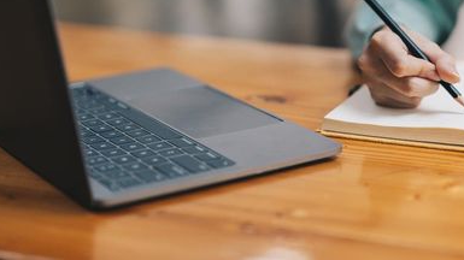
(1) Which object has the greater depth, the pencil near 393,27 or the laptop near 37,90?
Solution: The pencil
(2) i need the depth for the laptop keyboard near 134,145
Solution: 111.4cm
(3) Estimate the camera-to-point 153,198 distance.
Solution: 104.2cm
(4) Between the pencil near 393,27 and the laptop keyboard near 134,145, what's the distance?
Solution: 24.2cm
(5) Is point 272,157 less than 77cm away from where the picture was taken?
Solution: No
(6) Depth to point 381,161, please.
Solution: 112.6cm
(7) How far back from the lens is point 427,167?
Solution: 111.4cm
